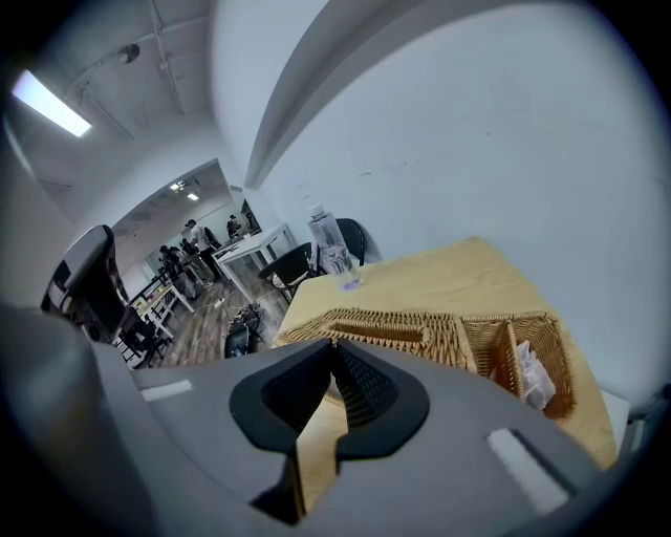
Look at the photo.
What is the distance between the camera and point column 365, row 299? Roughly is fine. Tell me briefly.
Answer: Along the camera's viewing axis, point column 365, row 299 is 37 centimetres out.
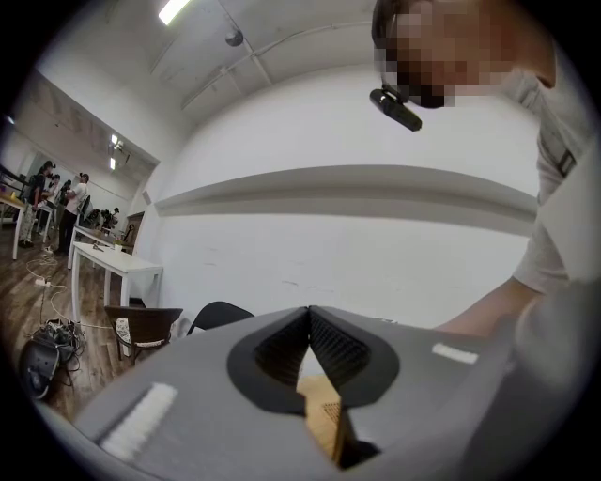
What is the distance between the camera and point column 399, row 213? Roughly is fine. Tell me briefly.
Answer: Along the camera's viewing axis, point column 399, row 213 is 55 centimetres out.
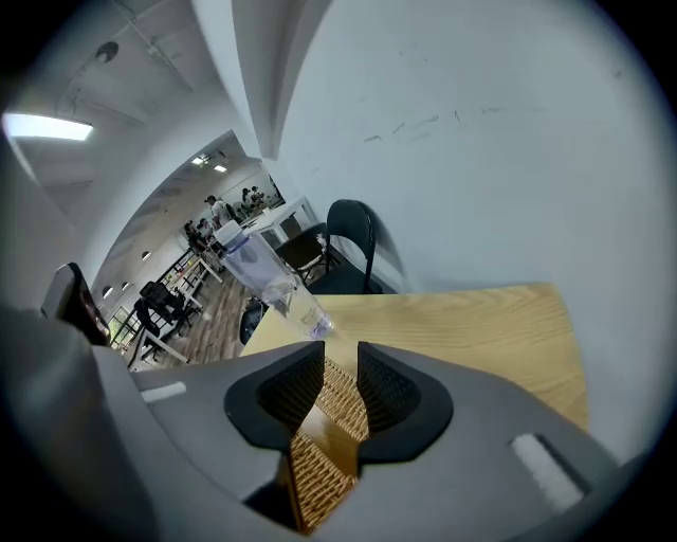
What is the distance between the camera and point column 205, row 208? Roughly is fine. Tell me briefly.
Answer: Along the camera's viewing axis, point column 205, row 208 is 393 centimetres out.
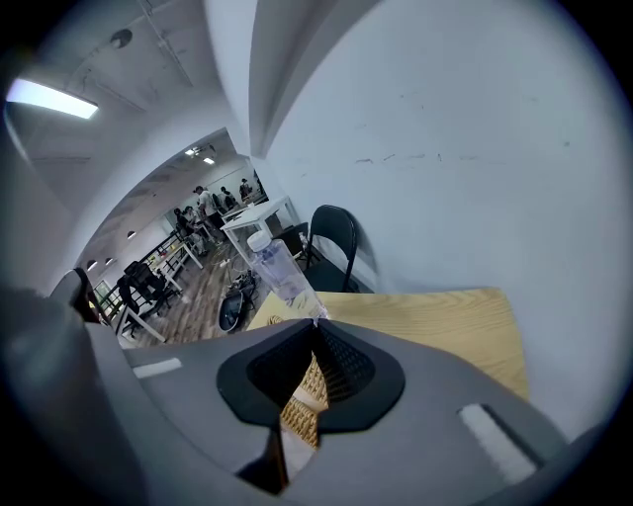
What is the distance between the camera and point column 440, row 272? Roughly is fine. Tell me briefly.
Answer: Along the camera's viewing axis, point column 440, row 272 is 35 centimetres out.
